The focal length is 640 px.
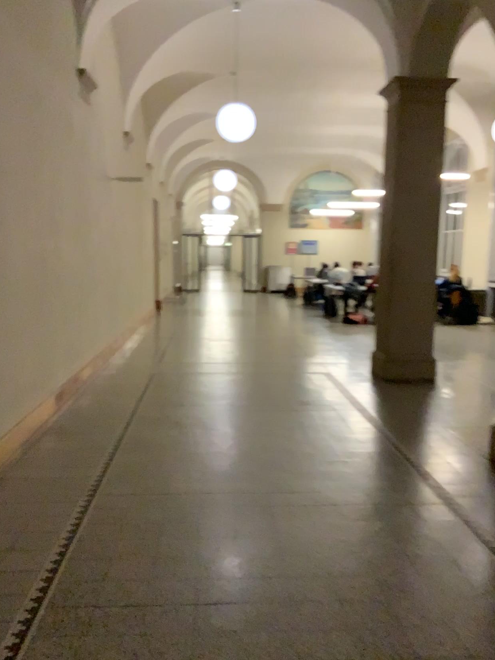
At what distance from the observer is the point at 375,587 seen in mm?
2686

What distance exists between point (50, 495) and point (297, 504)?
4.67 feet

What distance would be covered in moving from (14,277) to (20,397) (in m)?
0.87

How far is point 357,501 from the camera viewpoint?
143 inches

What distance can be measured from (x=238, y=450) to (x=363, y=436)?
1018 mm

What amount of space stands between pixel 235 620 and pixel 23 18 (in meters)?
4.37

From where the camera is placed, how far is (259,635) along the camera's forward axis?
2.36m

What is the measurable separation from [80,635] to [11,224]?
309 cm

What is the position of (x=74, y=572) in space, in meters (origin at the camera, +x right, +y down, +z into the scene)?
(-0.76, 1.07, 2.81)

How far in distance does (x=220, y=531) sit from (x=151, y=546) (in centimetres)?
37

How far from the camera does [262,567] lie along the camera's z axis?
113 inches

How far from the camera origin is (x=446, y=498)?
366 centimetres

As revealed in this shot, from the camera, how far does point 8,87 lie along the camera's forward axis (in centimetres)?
442

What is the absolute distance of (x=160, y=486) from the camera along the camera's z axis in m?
3.82

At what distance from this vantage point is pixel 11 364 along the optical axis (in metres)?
4.52

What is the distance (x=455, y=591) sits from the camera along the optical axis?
105 inches

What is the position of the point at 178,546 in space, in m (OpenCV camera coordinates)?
(-0.33, 1.04, 3.07)

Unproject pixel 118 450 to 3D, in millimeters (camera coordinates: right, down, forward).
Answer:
(-901, 847, 4477)
